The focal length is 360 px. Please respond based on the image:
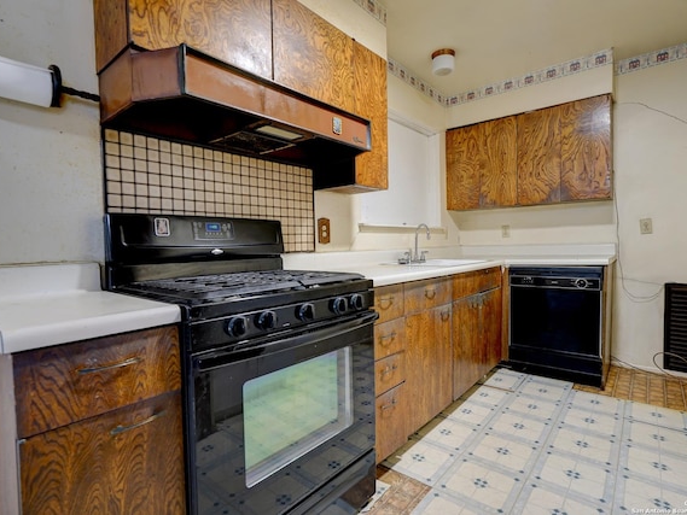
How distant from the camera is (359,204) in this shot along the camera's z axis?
8.07 ft

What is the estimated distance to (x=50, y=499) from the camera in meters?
0.73

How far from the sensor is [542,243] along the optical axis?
333 centimetres

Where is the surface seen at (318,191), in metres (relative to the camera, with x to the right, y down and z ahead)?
(-0.15, -0.39, 2.12)

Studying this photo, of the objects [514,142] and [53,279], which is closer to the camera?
[53,279]

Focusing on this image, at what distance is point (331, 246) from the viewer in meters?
2.22

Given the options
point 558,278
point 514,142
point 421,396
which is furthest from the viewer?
point 514,142

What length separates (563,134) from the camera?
2.91 meters

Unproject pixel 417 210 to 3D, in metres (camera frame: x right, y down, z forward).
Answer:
(0.66, -0.42, 3.22)

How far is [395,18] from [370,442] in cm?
241

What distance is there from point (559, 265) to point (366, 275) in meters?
1.76

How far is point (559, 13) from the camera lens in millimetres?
2235

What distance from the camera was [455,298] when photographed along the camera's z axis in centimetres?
217

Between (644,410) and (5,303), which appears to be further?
(644,410)

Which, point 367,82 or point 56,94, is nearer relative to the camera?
point 56,94

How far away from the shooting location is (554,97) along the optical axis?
9.68ft

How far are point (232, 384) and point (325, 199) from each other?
4.59ft

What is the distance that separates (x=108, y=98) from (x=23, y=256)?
0.58 m

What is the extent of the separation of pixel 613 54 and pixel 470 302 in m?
2.30

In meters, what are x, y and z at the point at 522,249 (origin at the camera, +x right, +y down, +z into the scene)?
(1.72, -0.08, 3.44)

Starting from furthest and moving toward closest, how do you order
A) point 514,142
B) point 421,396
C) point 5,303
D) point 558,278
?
point 514,142 > point 558,278 > point 421,396 > point 5,303

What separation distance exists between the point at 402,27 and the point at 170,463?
8.60 feet

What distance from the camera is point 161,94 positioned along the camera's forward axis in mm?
1086
